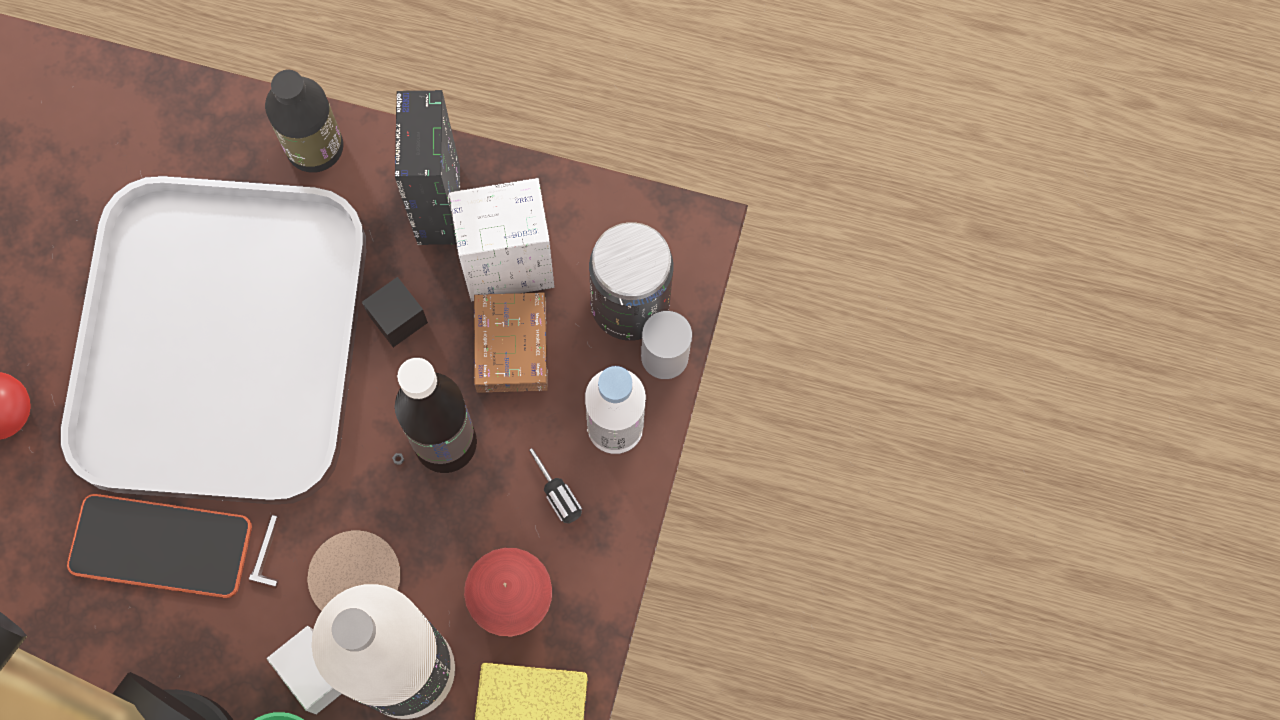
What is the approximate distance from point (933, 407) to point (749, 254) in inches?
14.45

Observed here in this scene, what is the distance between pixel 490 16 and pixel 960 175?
79.9 cm

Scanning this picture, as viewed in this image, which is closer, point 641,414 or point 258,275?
point 641,414

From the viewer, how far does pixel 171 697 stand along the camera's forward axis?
133.0 cm

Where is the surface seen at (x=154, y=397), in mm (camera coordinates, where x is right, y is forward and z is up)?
(-466, 1497, -36)

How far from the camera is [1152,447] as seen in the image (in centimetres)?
234.6

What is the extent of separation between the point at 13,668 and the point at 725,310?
4.738 feet

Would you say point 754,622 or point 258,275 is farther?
point 754,622

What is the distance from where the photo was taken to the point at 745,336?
7.829ft

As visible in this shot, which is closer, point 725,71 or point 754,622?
point 754,622

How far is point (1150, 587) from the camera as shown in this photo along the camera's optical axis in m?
2.286

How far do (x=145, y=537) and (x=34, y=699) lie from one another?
340mm

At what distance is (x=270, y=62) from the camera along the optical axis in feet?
8.222

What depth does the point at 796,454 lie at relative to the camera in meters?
2.335

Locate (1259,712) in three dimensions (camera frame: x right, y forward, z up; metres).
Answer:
(0.888, 2.236, -0.505)

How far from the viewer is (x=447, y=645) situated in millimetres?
1406

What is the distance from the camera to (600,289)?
141.9cm
